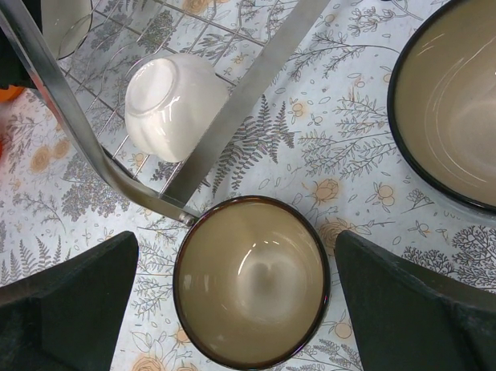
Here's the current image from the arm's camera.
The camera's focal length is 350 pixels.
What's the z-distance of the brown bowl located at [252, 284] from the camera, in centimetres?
27.7 cm.

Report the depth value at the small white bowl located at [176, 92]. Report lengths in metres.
0.266 m.

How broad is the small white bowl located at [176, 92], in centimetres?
7.6 cm.

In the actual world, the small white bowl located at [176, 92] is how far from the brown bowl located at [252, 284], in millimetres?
161 mm.

